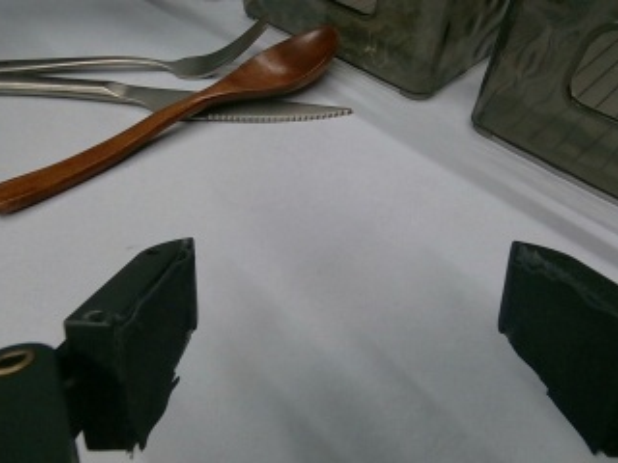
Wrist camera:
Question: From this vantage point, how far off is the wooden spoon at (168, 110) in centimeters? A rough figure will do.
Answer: roughly 20 cm

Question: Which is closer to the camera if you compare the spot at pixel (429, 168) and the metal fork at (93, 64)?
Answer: the spot at pixel (429, 168)

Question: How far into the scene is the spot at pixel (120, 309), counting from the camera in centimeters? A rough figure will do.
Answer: roughly 6 cm

